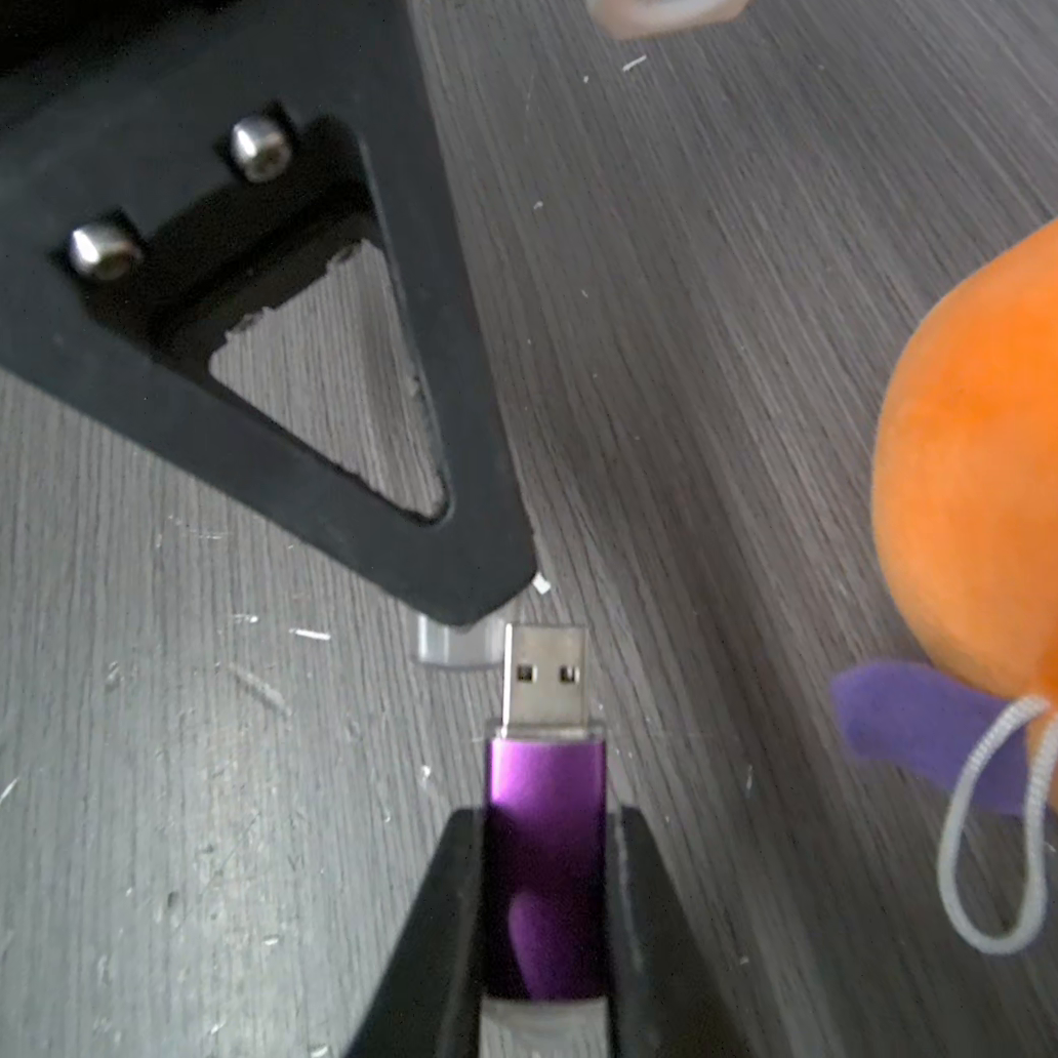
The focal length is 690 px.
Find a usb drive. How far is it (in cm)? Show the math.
Location: (543, 765)
Edges: (486, 813), (603, 812)
Apparent size = √((603 − 486)² + (813 − 812)²) = 117 px
Actual size ≈ 1.5 cm
Distance = focal length × actual size ÷ apparent size = 690 × 1.5 ÷ 117 = 8.8 cm
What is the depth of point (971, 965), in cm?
12.9
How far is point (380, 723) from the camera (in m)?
0.16
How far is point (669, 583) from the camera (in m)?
0.17
